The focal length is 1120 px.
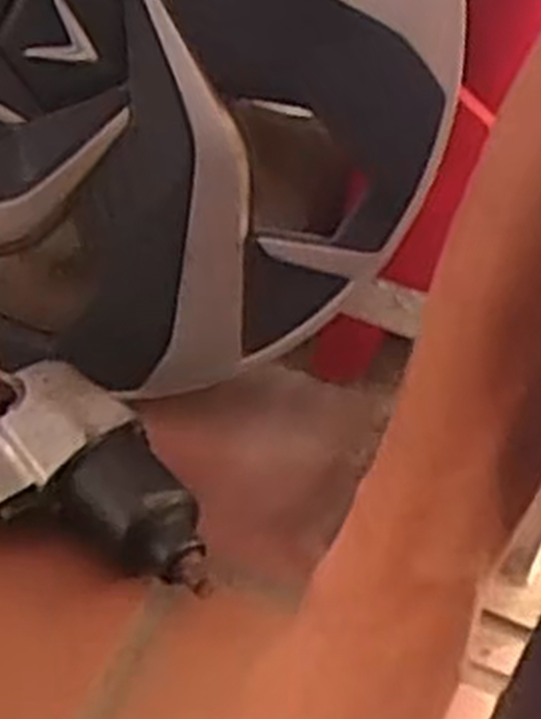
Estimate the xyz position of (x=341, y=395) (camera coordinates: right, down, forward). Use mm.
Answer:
(52, 26, 843)

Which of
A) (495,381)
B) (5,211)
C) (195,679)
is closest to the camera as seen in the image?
(495,381)

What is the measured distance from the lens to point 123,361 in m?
0.801

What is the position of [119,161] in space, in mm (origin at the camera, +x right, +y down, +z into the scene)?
(-96, -127, 704)

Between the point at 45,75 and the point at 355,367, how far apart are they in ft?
1.026

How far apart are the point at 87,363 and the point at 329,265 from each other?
0.674 ft

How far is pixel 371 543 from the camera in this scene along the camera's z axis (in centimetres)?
40.9

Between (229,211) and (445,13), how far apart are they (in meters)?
0.181

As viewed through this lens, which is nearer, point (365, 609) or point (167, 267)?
point (365, 609)

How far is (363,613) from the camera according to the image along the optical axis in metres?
0.410

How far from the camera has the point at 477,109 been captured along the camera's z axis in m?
0.701

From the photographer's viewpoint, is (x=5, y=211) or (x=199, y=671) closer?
(x=199, y=671)

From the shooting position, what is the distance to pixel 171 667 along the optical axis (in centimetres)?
60.1

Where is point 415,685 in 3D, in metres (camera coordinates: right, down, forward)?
(0.050, 0.114, 0.407)

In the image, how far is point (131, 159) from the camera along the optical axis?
70.3 centimetres

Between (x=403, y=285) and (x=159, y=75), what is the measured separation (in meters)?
0.226

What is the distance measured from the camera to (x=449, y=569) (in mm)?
404

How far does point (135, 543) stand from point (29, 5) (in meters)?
0.332

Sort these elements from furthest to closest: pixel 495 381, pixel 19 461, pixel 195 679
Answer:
pixel 19 461 > pixel 195 679 > pixel 495 381

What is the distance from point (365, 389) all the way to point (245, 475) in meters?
0.144

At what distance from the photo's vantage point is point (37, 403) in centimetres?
67.1

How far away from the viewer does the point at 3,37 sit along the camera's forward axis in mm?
685
